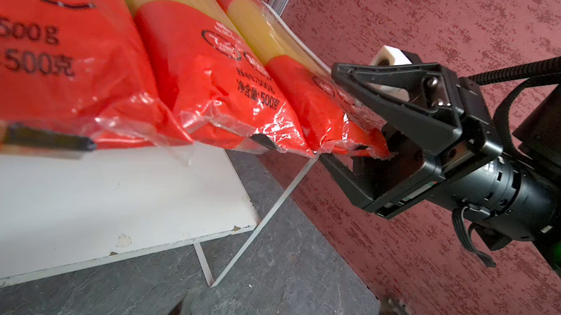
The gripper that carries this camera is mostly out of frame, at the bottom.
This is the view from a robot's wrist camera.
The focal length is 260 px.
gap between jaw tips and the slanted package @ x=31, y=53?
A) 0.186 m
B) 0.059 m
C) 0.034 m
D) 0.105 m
D) 0.105 m

